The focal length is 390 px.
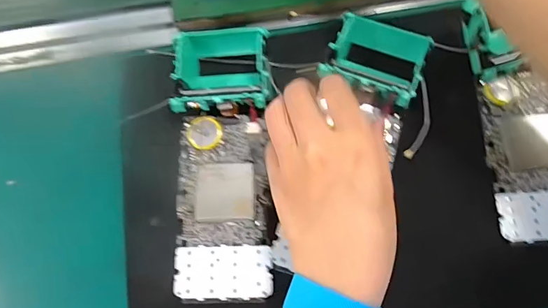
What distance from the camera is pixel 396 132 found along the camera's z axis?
0.919ft

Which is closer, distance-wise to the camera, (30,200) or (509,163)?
(509,163)

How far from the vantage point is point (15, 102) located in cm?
113.1

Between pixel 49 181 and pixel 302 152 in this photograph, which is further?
pixel 49 181

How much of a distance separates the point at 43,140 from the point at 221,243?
3.734 ft

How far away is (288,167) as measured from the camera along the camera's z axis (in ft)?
0.708

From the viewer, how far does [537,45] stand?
213 millimetres

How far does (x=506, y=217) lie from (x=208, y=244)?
0.696 feet

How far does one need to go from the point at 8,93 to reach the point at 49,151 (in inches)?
7.65

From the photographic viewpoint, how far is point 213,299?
264mm

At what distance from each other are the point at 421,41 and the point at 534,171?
127 mm

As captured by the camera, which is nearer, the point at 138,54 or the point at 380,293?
the point at 380,293

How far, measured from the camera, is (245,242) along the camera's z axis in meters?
0.270

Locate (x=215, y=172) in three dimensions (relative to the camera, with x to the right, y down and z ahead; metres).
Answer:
(-0.042, 0.014, 0.284)

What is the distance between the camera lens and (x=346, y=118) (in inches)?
8.23

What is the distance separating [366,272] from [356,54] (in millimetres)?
187

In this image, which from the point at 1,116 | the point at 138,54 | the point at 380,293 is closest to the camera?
the point at 380,293

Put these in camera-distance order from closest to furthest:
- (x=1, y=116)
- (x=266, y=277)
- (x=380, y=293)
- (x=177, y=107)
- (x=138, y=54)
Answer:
(x=380, y=293)
(x=266, y=277)
(x=177, y=107)
(x=138, y=54)
(x=1, y=116)

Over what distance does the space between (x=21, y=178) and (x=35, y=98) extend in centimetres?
23.0

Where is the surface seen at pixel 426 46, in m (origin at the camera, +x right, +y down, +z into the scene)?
(0.110, -0.077, 0.273)

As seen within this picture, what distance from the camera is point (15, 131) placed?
1.171 meters

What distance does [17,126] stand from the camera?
1163mm

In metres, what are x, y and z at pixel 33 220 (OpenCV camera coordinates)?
(-0.686, 0.191, 1.173)
